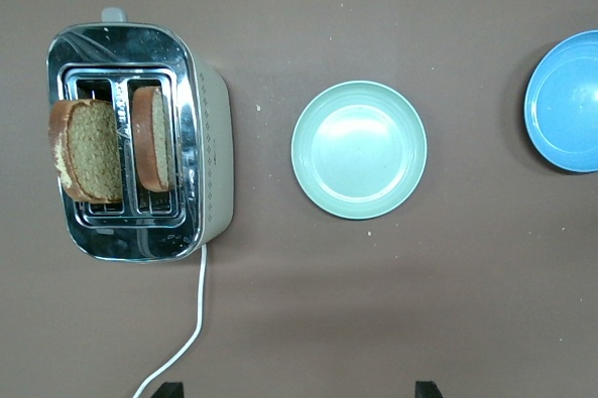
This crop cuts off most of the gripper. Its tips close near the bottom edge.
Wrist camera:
* **pre-approach gripper alignment for the toaster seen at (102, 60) (centimeters; positive means right and down):** [-22, -22]
* **gap fingertips the bread slice seen at (82, 124) (centimeters):** 36
